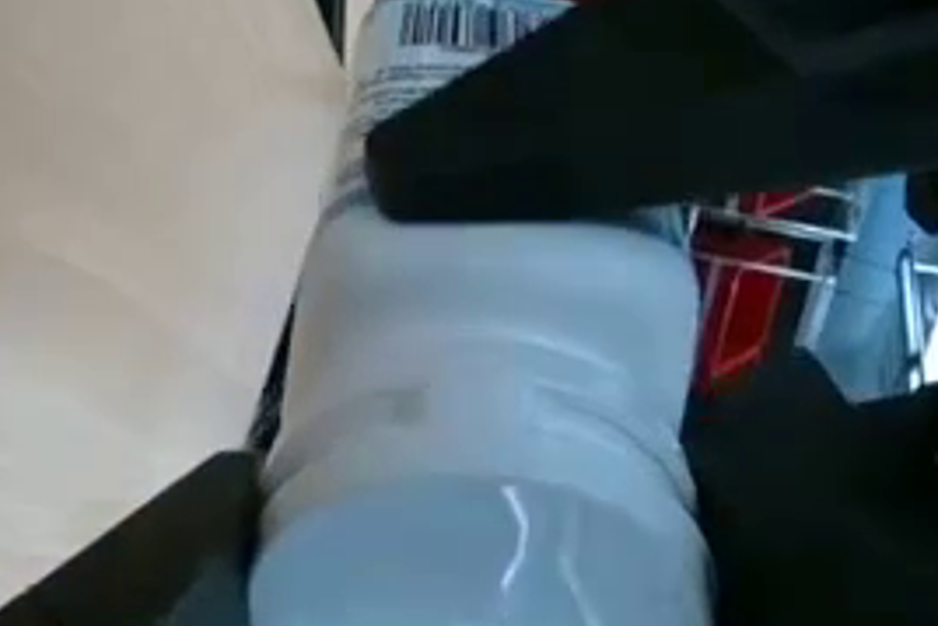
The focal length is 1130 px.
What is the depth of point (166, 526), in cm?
8.6
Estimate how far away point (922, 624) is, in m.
0.069
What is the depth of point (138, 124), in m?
0.195
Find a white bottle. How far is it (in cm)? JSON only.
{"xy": [481, 568], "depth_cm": 8.9}
